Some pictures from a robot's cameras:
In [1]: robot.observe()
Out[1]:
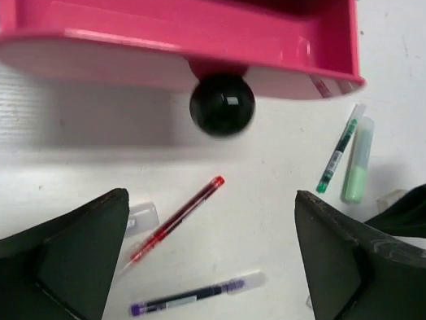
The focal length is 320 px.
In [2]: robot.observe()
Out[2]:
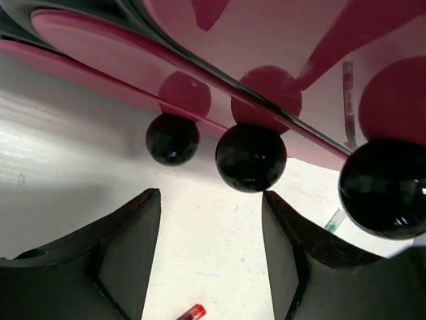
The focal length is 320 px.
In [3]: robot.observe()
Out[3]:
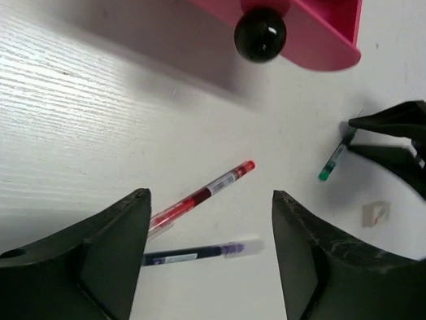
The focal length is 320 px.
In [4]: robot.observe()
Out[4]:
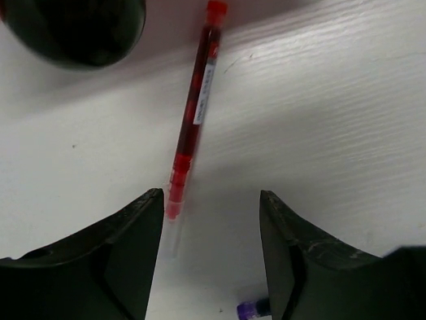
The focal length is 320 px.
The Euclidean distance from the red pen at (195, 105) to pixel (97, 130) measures 6.0 centimetres.
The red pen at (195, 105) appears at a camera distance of 16.3 centimetres.
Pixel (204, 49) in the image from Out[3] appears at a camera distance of 27.6 centimetres.
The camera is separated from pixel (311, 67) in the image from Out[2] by 6.4 centimetres.
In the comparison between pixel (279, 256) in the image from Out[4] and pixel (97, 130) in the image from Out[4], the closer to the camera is pixel (279, 256) in the image from Out[4].
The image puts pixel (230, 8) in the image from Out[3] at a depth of 18.6 centimetres.
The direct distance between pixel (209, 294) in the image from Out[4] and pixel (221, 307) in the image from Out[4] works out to 1.2 centimetres.
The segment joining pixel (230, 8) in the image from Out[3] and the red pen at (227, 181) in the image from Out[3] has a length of 15.1 centimetres.
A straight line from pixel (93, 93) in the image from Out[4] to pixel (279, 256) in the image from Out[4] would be 13.6 centimetres long.
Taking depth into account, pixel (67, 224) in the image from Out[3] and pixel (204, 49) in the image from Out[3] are 17.6 centimetres apart.
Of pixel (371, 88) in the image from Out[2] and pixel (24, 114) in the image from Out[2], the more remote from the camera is pixel (24, 114) in the image from Out[2].
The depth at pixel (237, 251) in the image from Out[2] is 29.2 centimetres.
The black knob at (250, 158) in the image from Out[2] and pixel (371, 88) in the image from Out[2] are 6.8 centimetres apart.
